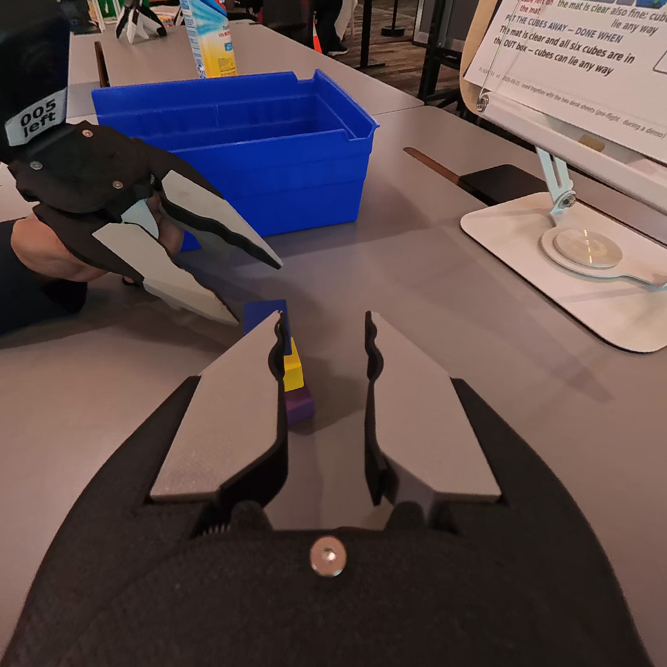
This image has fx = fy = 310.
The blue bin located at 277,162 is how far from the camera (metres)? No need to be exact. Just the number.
0.29
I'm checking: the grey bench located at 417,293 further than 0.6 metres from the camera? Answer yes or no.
no
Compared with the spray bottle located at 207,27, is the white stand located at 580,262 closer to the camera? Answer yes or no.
yes
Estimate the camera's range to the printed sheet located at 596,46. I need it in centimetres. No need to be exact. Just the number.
21
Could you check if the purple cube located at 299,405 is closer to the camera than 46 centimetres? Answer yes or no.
yes
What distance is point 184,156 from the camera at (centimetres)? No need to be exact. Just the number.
26
